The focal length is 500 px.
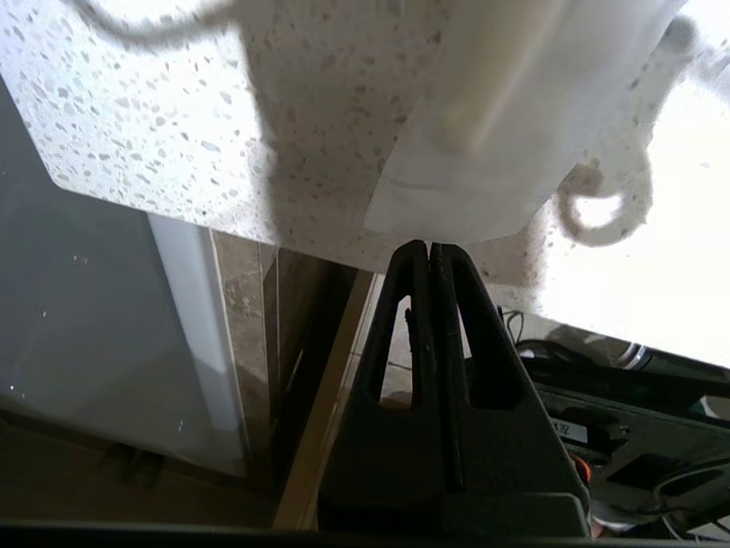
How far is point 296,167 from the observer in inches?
6.93

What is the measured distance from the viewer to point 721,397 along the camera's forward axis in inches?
11.35

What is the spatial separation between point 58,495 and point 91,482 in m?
0.081

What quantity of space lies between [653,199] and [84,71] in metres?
0.188

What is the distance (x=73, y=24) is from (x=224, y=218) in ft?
0.261

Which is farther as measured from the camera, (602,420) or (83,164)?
(602,420)

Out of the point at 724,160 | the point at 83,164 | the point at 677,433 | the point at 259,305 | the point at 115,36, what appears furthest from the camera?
the point at 259,305

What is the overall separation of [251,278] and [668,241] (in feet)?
1.847

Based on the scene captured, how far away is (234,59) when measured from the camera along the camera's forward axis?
0.151 m

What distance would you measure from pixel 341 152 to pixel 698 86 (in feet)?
0.339

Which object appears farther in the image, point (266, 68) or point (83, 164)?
point (83, 164)

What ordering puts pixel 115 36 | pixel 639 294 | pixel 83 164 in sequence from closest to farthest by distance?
pixel 115 36
pixel 639 294
pixel 83 164

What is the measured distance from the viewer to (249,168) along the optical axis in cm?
18.2

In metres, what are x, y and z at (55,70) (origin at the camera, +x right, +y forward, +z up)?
(-0.103, 0.171, 0.068)

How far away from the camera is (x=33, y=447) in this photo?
1.350m

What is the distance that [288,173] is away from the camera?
17.9cm

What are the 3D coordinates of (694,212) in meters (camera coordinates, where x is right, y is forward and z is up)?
(0.103, 0.149, 0.019)

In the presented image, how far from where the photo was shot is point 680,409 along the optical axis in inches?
10.94

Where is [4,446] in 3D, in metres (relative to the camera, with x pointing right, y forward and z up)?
(-0.958, 1.355, -0.460)

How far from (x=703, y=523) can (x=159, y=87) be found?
0.436 metres

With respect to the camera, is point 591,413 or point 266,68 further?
point 591,413

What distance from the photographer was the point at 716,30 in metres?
0.114

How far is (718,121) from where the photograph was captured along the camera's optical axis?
0.128 meters
